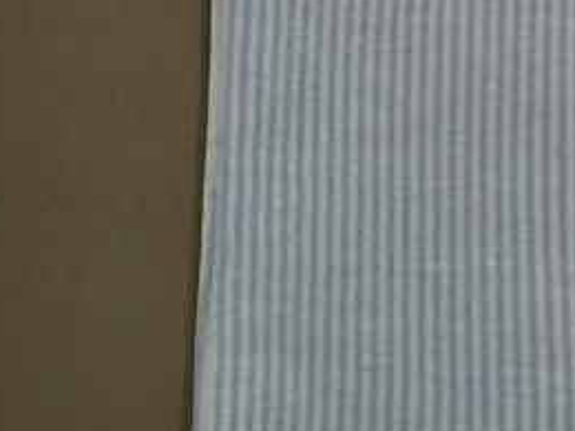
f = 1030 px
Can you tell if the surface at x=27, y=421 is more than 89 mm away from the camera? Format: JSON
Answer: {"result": true}
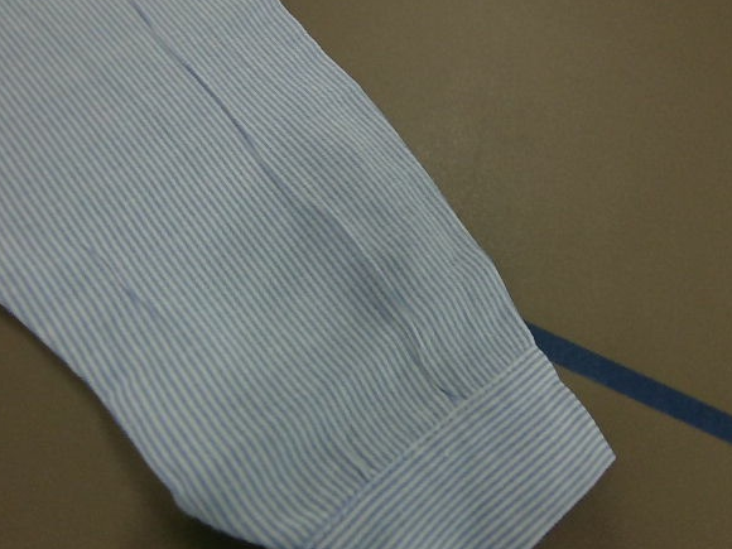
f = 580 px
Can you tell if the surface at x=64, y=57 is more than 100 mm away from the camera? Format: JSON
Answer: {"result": true}
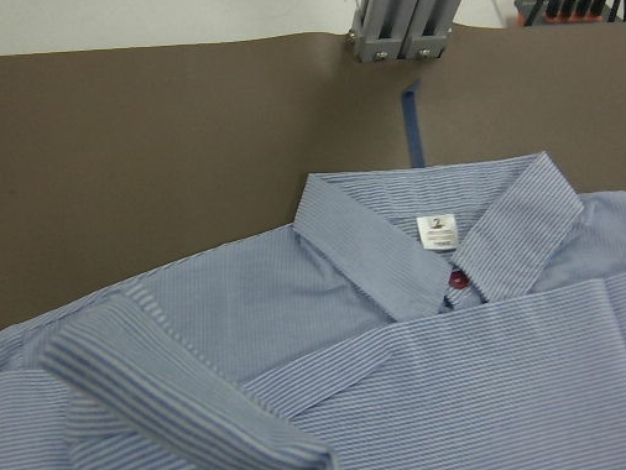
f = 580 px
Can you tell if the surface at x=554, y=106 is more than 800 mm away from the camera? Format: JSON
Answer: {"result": false}
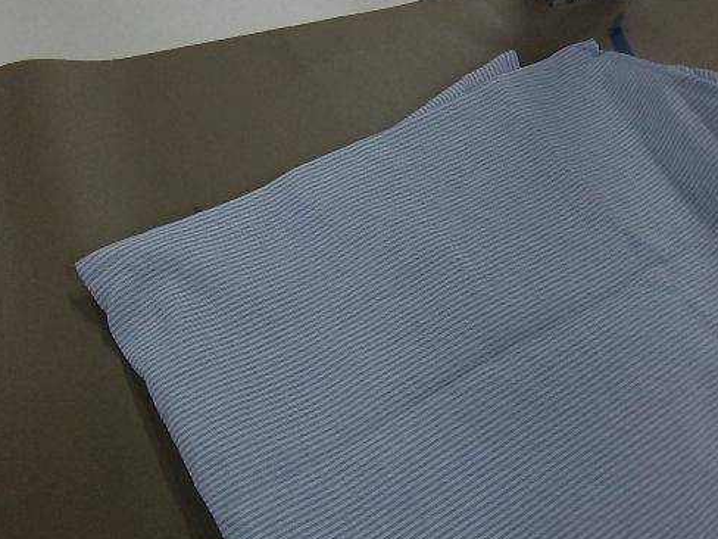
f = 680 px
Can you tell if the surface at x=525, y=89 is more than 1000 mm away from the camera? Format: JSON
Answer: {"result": false}
